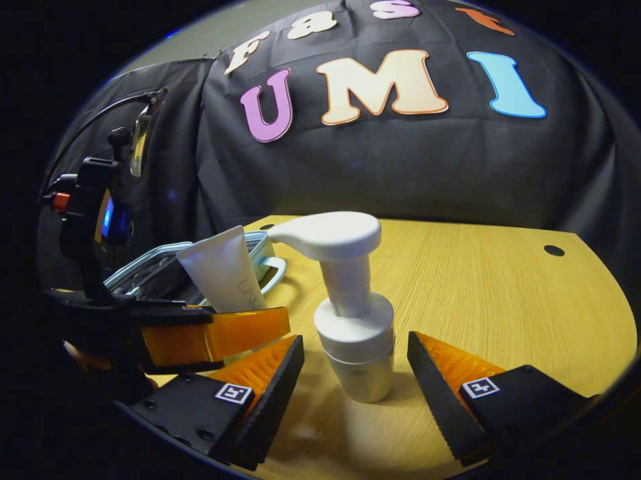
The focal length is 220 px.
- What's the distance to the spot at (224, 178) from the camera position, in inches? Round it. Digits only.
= 39
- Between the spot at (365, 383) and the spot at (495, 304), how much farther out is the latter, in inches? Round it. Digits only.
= 3
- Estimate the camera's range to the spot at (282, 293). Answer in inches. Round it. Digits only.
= 14
